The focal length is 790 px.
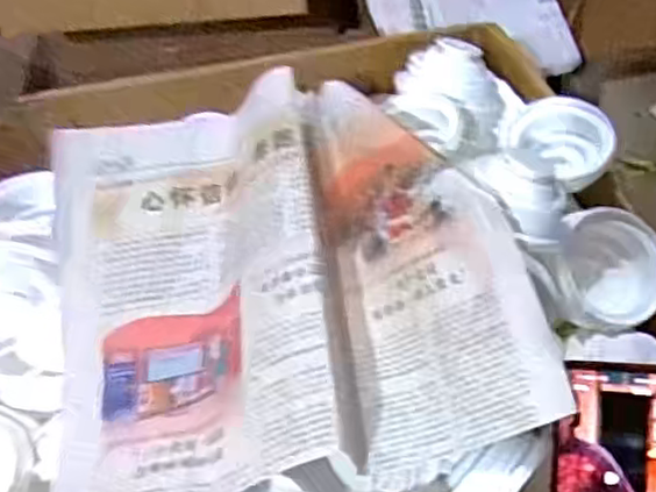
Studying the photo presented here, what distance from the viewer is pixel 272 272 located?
487mm

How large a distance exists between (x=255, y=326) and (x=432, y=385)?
0.112 metres

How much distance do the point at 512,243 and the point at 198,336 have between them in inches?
8.44

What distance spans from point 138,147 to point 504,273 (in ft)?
0.934

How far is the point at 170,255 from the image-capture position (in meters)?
0.554

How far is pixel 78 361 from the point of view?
542 millimetres

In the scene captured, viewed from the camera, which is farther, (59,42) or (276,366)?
(59,42)

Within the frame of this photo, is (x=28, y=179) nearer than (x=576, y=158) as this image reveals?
No

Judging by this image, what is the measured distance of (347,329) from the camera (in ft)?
1.700

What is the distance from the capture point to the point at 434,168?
489 mm

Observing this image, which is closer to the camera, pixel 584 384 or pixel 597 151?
pixel 584 384

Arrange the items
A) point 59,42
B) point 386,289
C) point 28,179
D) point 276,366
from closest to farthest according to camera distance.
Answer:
point 276,366 < point 386,289 < point 28,179 < point 59,42

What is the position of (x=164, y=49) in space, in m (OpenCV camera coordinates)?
(-0.228, -0.280, 1.175)

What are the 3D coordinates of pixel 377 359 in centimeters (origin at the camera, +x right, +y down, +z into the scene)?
(3.2, 7.2, 49.8)

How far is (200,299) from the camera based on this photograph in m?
0.539

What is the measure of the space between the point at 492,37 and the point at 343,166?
0.237 metres

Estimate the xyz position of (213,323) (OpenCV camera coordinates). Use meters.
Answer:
(-0.073, 0.051, 0.532)

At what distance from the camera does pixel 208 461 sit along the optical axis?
48.6 centimetres

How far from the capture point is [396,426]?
48.2 centimetres

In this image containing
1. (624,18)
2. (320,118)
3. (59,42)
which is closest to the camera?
(320,118)

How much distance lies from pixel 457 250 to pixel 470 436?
11.2 centimetres

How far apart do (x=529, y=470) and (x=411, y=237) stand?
16.0cm

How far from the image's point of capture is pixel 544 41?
2.907 feet
